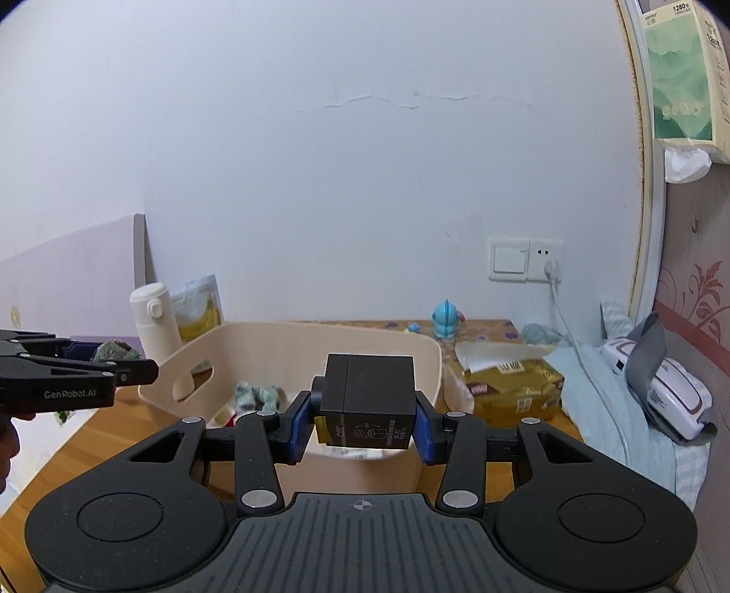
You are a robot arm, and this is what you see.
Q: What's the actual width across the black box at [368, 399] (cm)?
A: That'd be about 3 centimeters.
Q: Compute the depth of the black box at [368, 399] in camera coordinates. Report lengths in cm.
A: Looks like 12 centimeters.
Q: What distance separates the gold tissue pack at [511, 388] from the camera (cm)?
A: 36 centimeters, roughly.
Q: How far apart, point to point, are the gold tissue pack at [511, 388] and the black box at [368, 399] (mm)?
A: About 296 millimeters.
